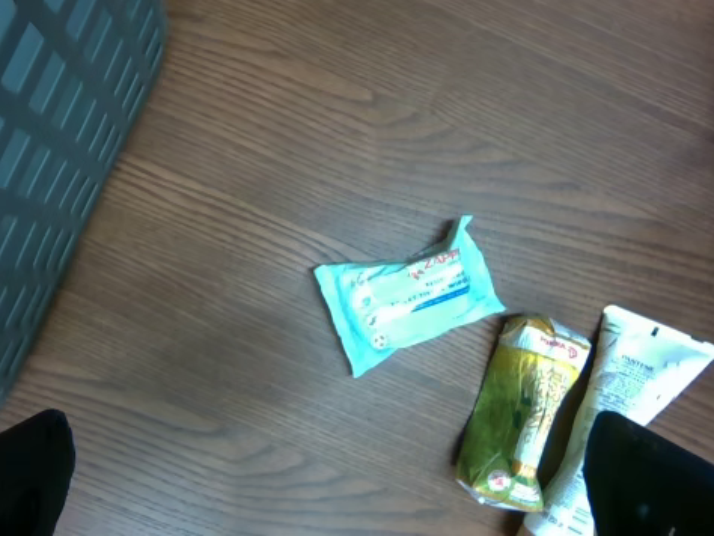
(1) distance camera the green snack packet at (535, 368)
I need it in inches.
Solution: 13.4
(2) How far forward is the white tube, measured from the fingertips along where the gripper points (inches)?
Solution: 8.7
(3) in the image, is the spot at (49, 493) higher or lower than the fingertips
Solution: lower
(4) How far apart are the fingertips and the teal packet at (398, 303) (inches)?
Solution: 10.3
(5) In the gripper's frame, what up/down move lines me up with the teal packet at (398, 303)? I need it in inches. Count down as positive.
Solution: 4.2
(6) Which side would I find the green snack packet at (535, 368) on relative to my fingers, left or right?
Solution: right
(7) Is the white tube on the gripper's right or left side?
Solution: right
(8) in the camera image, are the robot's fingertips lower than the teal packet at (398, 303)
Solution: yes
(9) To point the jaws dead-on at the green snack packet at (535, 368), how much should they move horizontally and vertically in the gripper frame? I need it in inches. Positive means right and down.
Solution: [5.9, 5.6]
